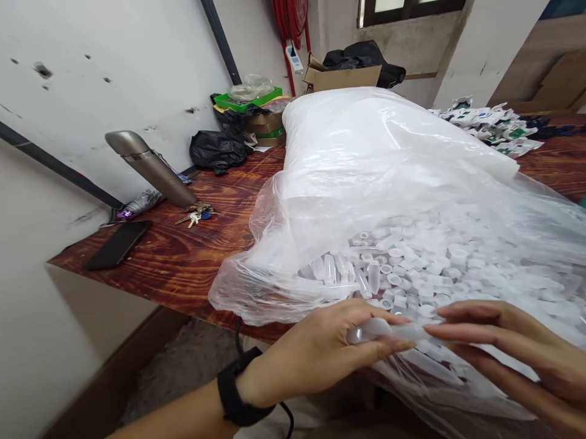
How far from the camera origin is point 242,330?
0.954ft

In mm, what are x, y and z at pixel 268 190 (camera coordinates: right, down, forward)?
(-45, -72, 367)

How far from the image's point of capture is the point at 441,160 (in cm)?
28.2

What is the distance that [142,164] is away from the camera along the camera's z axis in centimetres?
46.5

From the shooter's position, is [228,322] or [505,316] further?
[228,322]

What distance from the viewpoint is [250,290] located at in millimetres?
284

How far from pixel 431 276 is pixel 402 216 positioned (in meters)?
0.14

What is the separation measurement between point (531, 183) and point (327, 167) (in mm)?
360

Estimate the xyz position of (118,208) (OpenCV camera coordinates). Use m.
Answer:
(-0.485, -0.043, 0.572)

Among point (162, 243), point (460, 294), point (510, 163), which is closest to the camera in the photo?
point (460, 294)

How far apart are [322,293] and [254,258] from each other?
0.391 ft

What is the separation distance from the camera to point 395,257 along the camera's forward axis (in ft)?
1.00

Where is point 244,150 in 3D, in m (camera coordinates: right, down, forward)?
(-0.187, -0.364, 0.772)

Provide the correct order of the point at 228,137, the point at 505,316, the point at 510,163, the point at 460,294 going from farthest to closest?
the point at 228,137
the point at 510,163
the point at 460,294
the point at 505,316

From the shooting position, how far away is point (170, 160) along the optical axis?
2.225 ft

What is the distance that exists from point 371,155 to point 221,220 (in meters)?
0.40

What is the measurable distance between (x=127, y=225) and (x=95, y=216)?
0.09 meters

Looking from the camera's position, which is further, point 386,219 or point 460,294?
point 386,219

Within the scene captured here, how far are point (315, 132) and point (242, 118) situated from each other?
1.455 feet

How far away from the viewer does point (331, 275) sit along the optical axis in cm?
30.7

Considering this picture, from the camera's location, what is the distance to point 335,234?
288 millimetres

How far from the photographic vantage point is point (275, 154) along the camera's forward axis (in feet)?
2.58

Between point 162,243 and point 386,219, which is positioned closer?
point 386,219
